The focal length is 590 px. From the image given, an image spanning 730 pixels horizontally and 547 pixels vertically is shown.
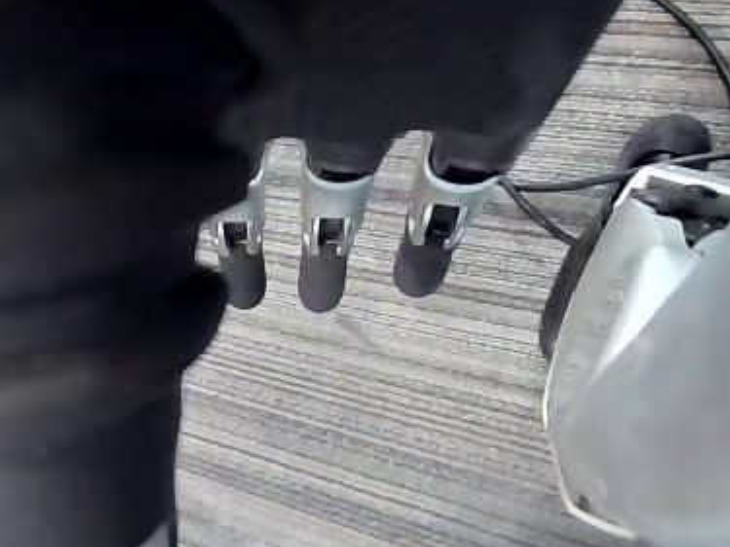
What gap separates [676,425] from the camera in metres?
0.158

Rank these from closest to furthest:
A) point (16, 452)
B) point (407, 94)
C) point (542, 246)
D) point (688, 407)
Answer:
point (16, 452), point (407, 94), point (688, 407), point (542, 246)

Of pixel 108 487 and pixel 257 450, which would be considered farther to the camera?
pixel 257 450

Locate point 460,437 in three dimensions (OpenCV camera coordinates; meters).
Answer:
(0.084, 0.145, 0.518)

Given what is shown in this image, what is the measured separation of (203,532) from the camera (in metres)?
0.572

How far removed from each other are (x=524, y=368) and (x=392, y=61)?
0.468 m

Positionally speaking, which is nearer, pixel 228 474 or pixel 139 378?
pixel 139 378

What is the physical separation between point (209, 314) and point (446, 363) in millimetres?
476

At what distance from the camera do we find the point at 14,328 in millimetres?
48

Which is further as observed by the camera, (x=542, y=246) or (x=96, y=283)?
(x=542, y=246)

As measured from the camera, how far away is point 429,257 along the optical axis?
0.166m

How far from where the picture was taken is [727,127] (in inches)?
19.56

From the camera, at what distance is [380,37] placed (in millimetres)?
70

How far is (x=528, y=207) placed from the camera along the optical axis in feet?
1.688

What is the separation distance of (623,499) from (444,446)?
0.341 m

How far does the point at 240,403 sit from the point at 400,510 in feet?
0.608

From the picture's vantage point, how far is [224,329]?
1.890 ft

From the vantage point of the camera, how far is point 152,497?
0.062 m

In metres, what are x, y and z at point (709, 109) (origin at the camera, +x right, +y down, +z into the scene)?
(0.255, -0.119, 0.499)

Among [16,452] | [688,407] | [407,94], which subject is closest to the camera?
[16,452]

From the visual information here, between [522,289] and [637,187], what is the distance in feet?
0.498

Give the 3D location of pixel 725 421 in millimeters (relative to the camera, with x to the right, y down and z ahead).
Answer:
(79, 33, 138)

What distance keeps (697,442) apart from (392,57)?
12.6cm
